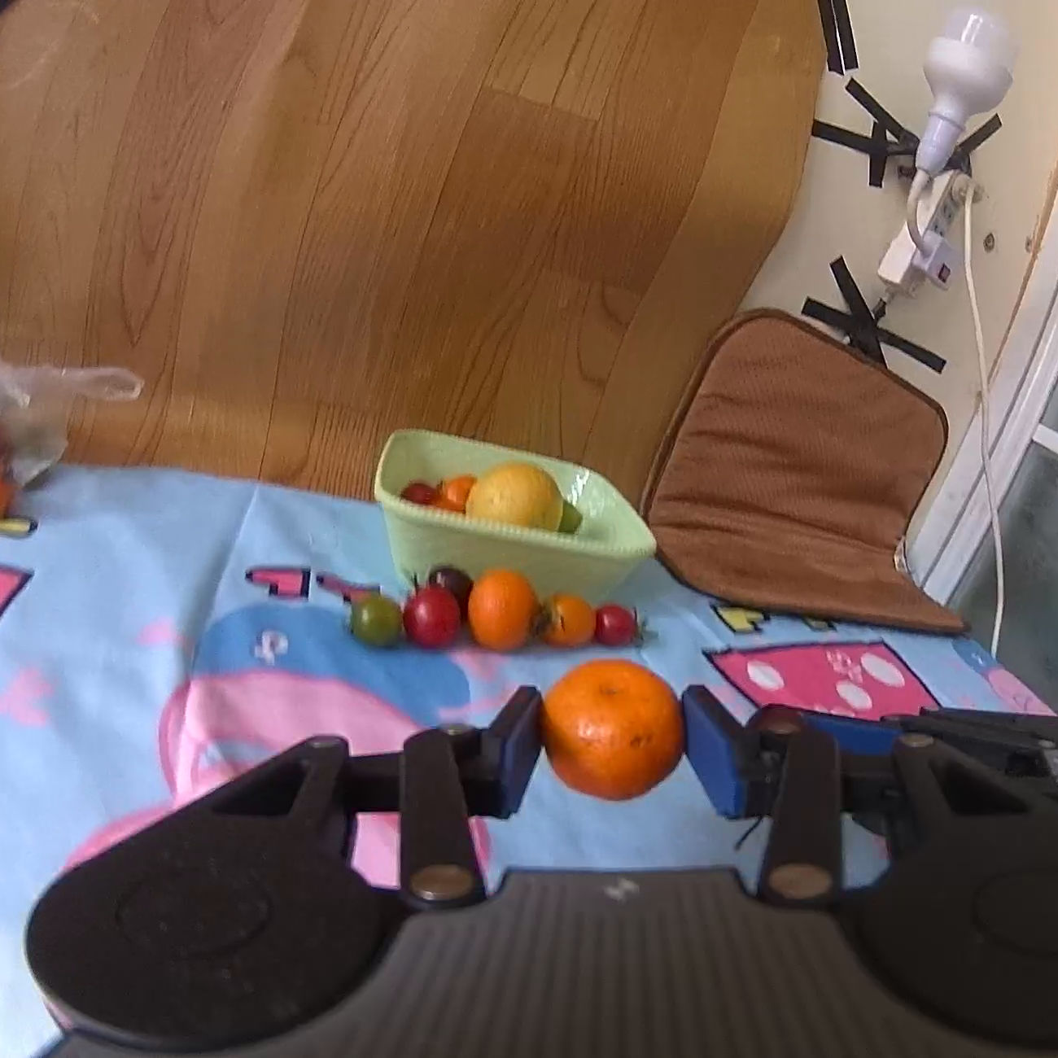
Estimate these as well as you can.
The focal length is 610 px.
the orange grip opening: 1.3in.
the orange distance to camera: 5.2in.
